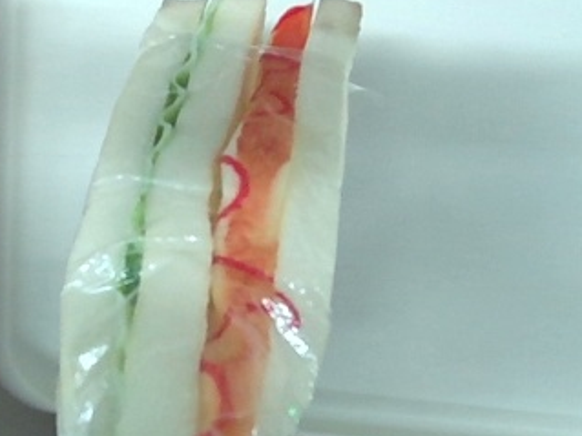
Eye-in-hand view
Input: Is the camera more than 21 centimetres away from the point at (183,296)? Format: JSON
Output: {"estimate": false}
Input: Give the pixel coordinates of a sandwich. Format: JSON
Output: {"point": [208, 314]}
Input: camera to the point at (37,185) distance pls
Give it in cm. Format: JSON
Output: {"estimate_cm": 27.5}
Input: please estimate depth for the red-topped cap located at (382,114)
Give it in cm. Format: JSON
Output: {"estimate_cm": null}
